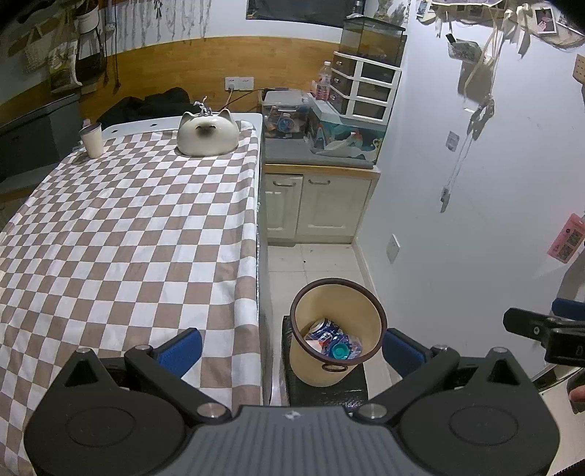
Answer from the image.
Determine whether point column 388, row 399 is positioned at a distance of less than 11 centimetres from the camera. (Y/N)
Y

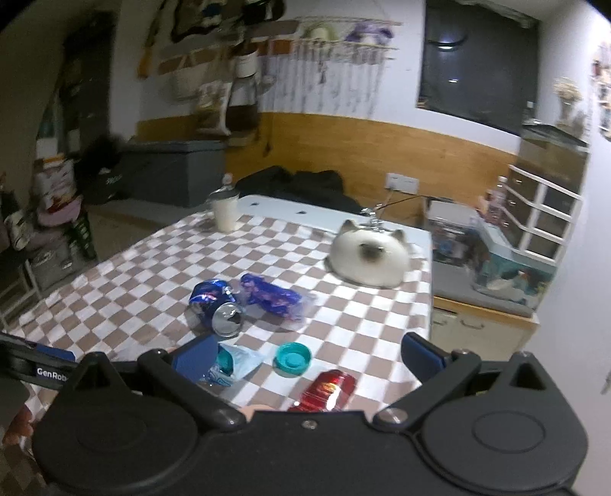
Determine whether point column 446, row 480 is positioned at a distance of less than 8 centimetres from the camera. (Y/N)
Y

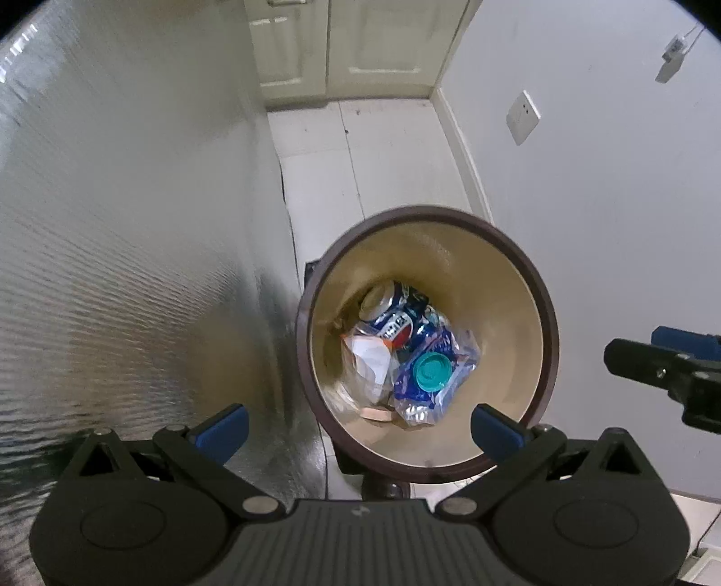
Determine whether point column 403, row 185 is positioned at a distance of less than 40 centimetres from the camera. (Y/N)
N

